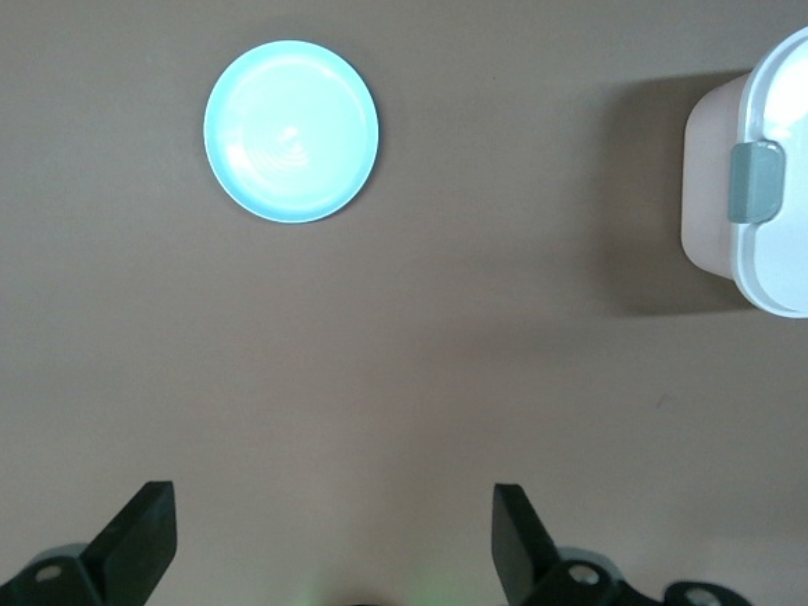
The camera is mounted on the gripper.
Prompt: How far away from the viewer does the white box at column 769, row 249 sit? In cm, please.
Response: 44.8 centimeters.

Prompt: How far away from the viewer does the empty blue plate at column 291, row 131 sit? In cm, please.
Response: 57.7 centimeters.

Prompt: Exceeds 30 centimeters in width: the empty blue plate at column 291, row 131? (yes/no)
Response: No.

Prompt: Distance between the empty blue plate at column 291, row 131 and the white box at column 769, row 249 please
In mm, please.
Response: 460 millimeters.

